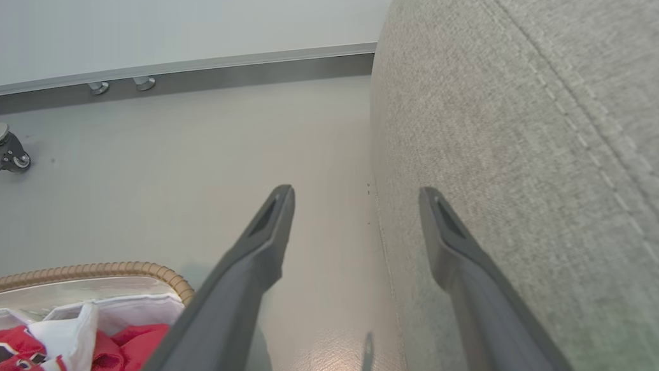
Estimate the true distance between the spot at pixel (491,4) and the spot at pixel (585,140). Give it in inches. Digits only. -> 2.9
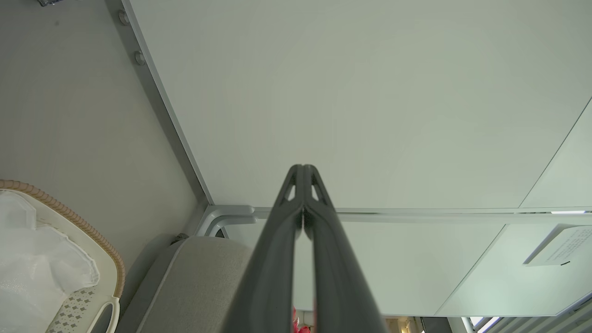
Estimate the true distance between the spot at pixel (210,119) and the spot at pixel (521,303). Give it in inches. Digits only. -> 67.9
